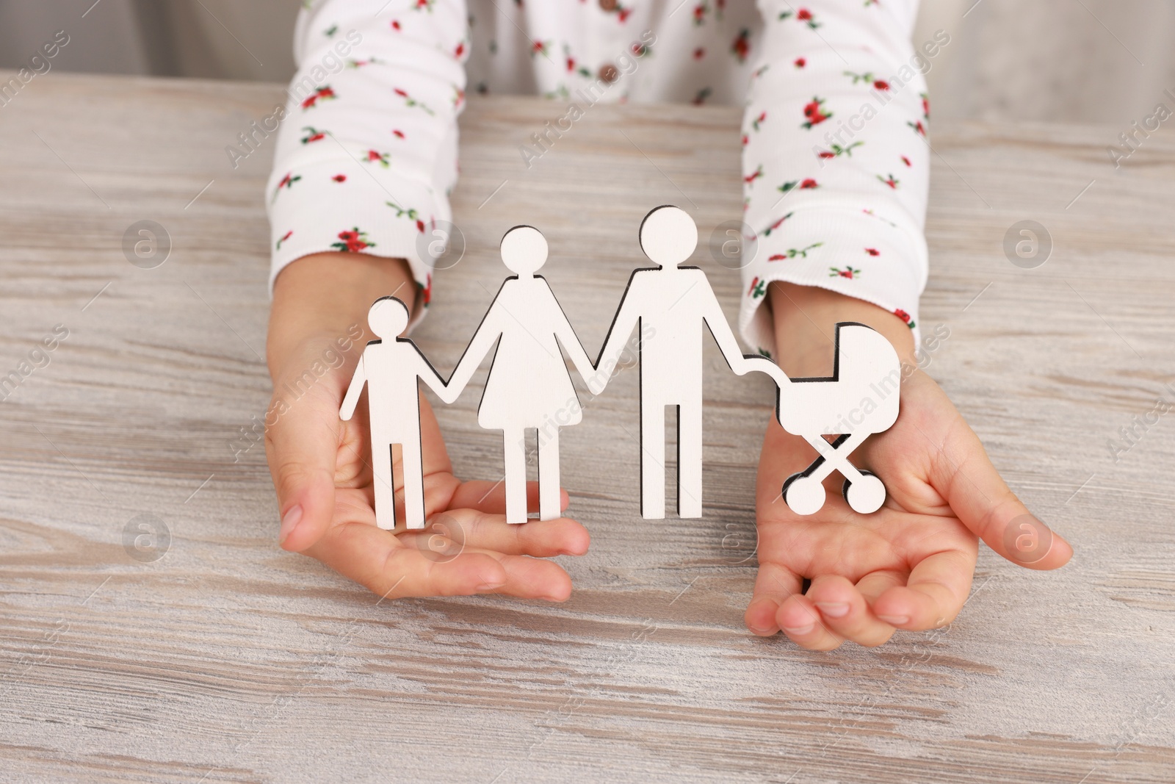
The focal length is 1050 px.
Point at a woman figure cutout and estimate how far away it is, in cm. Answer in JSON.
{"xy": [526, 372], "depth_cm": 37.8}
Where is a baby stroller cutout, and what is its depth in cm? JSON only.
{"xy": [841, 417], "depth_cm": 38.3}
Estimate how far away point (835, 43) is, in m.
0.574
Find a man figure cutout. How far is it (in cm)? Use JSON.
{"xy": [671, 354], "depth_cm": 37.4}
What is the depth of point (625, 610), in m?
0.384
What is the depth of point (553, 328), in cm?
37.4
